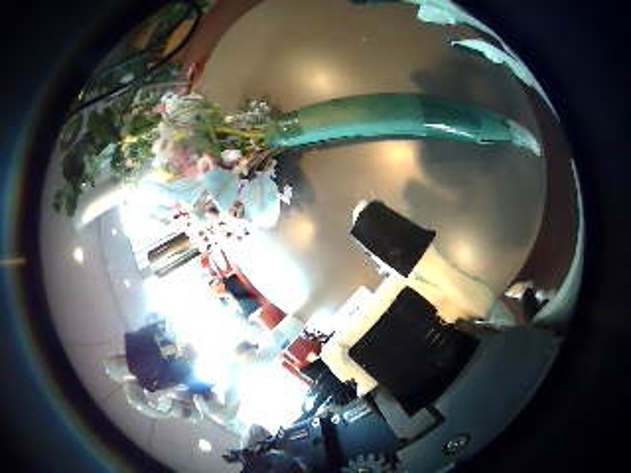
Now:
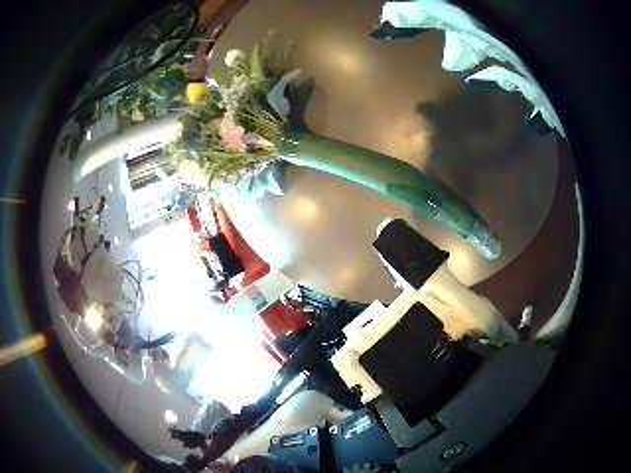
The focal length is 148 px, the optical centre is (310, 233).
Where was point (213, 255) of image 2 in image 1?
[230, 295]
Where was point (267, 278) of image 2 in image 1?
[286, 322]
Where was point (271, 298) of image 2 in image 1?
[292, 336]
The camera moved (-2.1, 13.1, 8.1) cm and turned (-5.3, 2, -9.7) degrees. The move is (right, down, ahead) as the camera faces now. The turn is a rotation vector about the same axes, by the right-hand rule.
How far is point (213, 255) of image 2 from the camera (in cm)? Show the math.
Match in image 1: (230, 295)
Lens distortion: too large to triangulate
Estimated depth: about 104.1 cm
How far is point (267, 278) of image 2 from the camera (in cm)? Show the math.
Match in image 1: (286, 322)
Lens distortion: too large to triangulate
Estimated depth: about 49.1 cm
